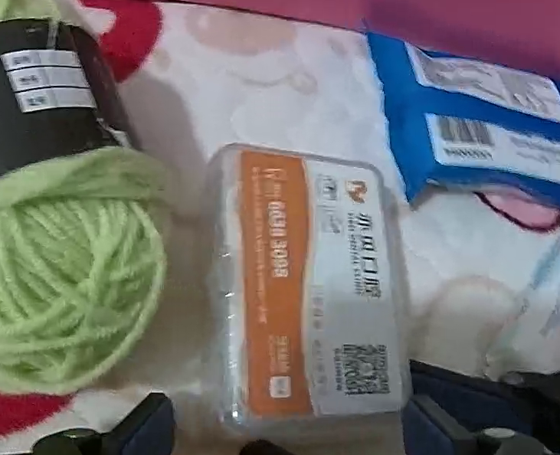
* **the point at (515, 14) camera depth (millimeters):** 232
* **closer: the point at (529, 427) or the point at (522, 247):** point at (529, 427)
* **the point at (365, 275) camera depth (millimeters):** 168
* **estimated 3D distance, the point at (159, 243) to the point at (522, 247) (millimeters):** 166
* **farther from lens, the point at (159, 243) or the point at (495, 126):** point at (495, 126)
